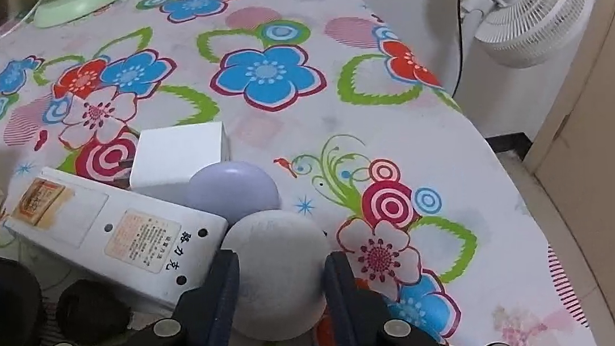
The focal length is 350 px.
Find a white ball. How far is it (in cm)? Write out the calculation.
Position in the image: (281, 247)
Endpoints: (270, 210), (289, 339)
Apparent span = sqrt((289 - 270)^2 + (339 - 210)^2) = 130 px
Real span ≈ 5.0 cm
Distance = focal length * real span / apparent span = 350 * 5.0 / 130 = 13.5 cm
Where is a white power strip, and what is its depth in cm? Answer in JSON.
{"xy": [152, 247], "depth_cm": 13.5}
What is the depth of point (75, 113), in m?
0.23
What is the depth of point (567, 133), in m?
0.86
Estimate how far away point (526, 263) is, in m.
0.14
